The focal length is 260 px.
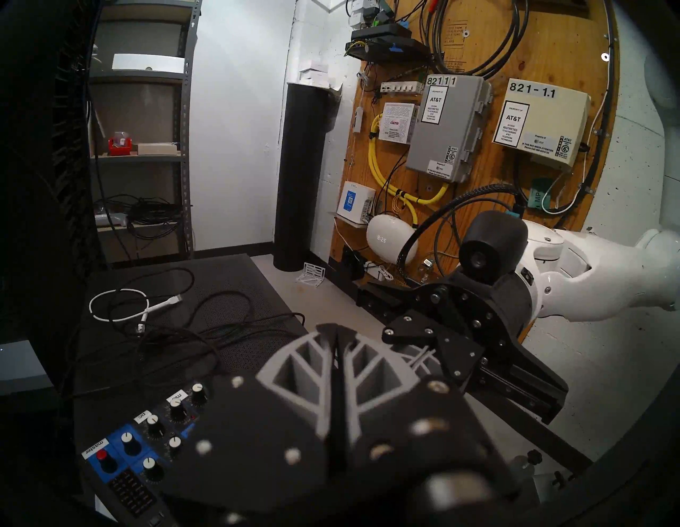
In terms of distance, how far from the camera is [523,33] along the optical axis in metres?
0.672

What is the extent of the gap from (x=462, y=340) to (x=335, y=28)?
6.244 ft

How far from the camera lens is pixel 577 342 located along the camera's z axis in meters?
0.779

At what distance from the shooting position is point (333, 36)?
139.0cm

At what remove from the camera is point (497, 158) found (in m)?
0.874

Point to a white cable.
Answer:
(118, 304)

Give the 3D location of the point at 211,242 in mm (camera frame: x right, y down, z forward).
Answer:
(-875, -131, 1724)

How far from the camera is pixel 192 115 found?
1318mm

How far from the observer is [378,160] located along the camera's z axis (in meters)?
1.293

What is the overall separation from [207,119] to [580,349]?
2.076 m

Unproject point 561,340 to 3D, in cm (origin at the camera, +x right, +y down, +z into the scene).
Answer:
(81.7, 28.9, 82.3)

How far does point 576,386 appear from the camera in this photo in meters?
0.788

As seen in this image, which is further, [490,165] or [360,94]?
[360,94]

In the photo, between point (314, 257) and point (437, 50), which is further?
point (314, 257)

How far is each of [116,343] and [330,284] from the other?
4.949 ft

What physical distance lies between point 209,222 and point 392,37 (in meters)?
1.450

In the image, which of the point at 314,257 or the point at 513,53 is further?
the point at 314,257

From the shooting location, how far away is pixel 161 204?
4.413ft
